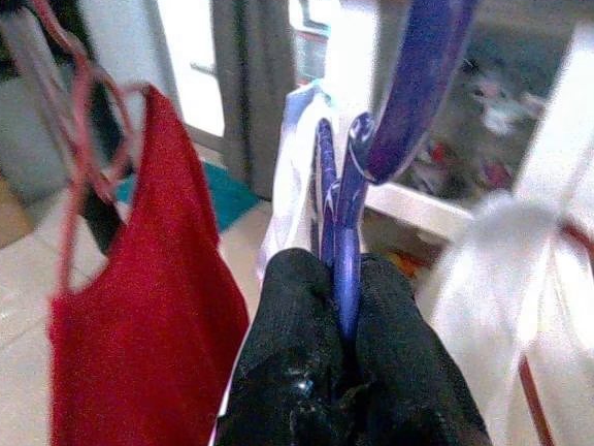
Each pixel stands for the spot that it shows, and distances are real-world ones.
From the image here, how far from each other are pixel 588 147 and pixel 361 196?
1.773 feet

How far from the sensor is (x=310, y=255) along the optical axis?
0.278 ft

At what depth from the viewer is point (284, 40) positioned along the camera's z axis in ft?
3.33

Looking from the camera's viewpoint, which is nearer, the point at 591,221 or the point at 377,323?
the point at 377,323

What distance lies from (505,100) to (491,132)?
0.175 ft

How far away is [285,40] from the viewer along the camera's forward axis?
1014mm

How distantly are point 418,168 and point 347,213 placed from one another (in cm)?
80.4

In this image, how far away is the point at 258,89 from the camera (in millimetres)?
1104

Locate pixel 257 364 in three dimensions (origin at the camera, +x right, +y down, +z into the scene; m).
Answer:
(-0.006, 0.021, 0.062)

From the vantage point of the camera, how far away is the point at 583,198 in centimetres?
52.5

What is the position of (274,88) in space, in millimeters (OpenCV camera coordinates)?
(-56, -352, 1085)

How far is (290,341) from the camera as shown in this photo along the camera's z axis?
0.207 feet

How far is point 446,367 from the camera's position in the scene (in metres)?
0.06

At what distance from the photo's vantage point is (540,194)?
55.6 centimetres

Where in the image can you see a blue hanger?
(341, 244)

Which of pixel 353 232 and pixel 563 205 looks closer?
pixel 353 232

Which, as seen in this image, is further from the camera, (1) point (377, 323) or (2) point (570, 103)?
(2) point (570, 103)
